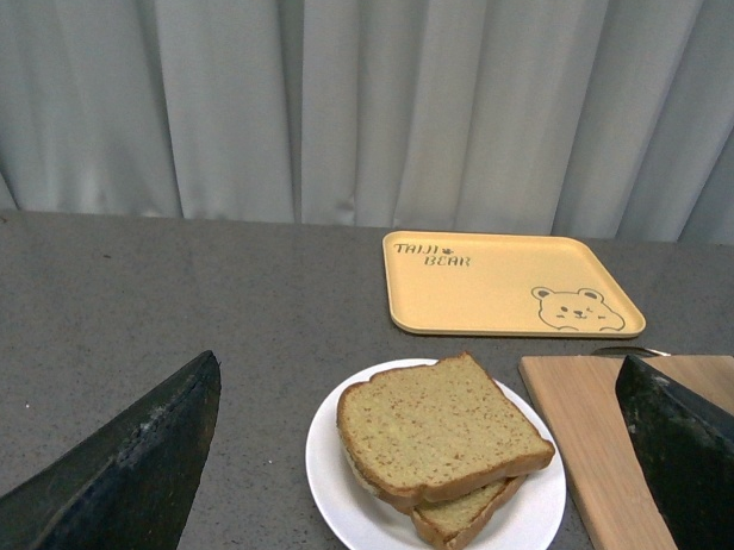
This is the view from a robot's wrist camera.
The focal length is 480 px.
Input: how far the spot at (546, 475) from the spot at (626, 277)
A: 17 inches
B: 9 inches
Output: A
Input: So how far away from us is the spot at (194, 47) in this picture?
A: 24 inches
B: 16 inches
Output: A
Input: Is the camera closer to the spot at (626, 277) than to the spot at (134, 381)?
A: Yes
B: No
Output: B
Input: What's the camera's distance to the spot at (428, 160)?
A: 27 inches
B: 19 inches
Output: A
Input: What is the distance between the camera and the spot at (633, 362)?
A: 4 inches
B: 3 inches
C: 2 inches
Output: A
